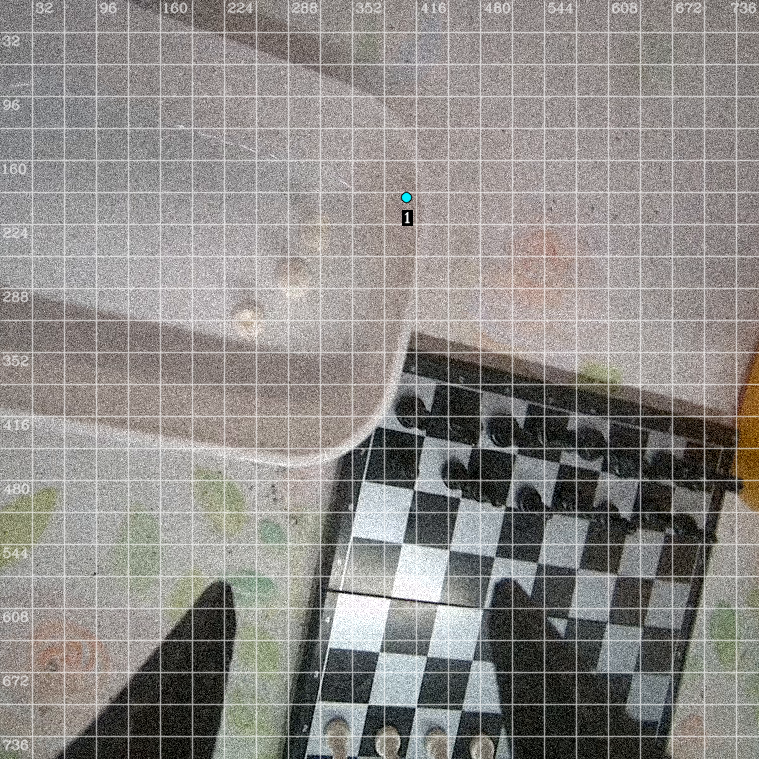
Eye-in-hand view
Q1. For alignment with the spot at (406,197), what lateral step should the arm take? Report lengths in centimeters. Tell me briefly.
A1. Just about 2.3 centimetres to the right.

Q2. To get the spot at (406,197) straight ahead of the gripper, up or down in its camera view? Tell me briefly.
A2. Up.

